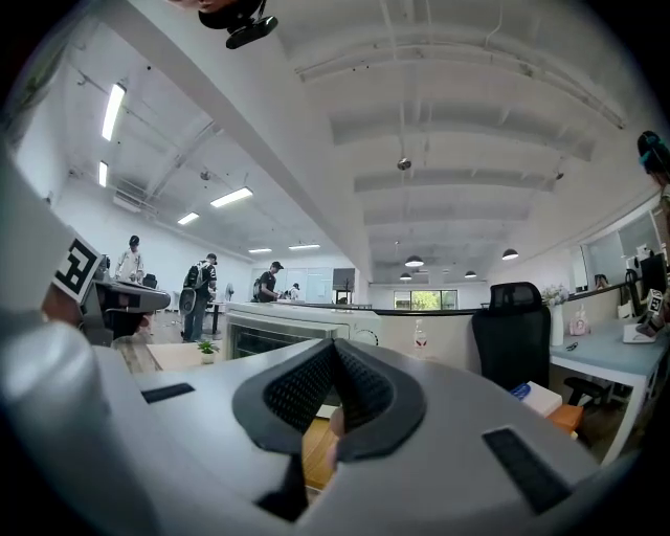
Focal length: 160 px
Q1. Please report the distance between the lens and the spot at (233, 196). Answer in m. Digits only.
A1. 2.57

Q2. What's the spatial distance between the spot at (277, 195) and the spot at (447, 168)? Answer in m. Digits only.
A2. 3.90

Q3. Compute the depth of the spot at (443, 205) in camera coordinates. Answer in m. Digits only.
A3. 3.62

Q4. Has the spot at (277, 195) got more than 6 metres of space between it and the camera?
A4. no

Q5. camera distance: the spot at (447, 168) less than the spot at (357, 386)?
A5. no

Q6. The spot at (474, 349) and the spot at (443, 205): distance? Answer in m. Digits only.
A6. 4.15

